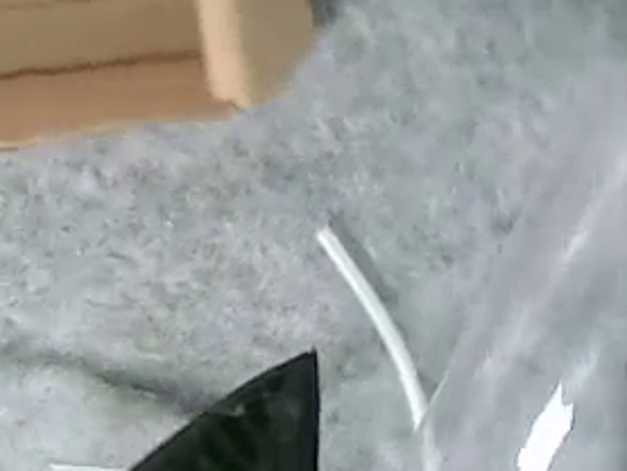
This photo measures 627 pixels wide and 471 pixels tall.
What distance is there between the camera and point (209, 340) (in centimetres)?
20.5

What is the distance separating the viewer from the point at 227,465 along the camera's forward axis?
0.378ft

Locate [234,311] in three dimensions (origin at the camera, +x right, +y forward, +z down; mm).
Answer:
(-15, 201, 15)

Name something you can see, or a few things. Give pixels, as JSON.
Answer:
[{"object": "clear uncapped bottle", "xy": [610, 266]}]

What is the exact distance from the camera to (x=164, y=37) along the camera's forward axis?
186 millimetres

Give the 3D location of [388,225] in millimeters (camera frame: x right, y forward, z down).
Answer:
(14, 191, -2)

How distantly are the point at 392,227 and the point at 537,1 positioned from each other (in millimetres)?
49

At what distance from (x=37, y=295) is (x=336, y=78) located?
0.075 metres

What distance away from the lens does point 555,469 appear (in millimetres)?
204

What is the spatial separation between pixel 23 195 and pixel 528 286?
0.318 ft

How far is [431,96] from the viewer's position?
0.179 m

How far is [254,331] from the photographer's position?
0.664 feet

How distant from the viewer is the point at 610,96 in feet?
0.572

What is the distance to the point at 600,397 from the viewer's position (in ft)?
0.645

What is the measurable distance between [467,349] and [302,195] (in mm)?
44
